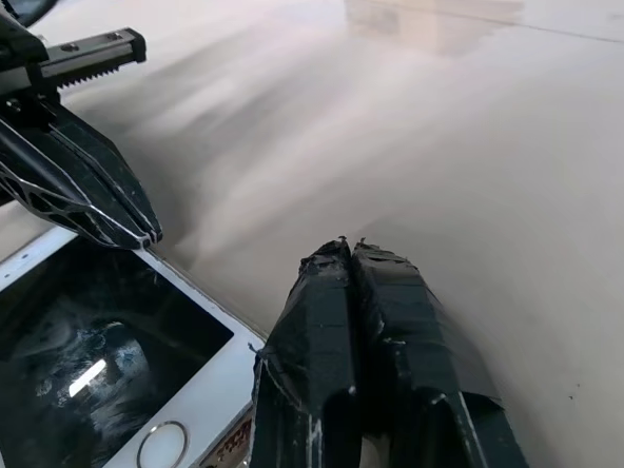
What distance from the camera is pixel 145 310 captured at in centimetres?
11.3

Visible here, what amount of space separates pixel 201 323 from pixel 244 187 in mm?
60

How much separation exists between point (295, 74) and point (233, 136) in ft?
0.175

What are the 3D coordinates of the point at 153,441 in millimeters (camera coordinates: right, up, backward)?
(-34, -45, -89)

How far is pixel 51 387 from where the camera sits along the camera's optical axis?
4.12 inches

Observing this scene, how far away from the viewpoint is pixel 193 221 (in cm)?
14.5

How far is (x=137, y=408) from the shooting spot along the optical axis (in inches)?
3.77

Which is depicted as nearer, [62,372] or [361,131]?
[62,372]

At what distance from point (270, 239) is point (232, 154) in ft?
0.179

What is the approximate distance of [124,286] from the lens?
11.9cm

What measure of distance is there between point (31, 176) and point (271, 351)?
0.101m

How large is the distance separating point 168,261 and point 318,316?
0.275 ft

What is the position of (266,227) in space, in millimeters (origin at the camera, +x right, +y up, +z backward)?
(-15, 2, -134)

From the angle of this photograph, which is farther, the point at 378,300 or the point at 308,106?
the point at 308,106

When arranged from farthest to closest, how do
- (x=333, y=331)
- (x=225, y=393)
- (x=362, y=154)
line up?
1. (x=362, y=154)
2. (x=225, y=393)
3. (x=333, y=331)

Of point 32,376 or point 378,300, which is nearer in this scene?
point 378,300

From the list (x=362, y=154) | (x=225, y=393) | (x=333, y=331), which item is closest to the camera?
(x=333, y=331)

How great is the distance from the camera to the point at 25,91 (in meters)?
0.135

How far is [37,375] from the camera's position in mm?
108

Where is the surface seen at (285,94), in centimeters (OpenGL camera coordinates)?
(-1.3, 6.6, -19.4)

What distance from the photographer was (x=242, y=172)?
0.519 ft

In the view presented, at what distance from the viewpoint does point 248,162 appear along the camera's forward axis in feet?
0.530
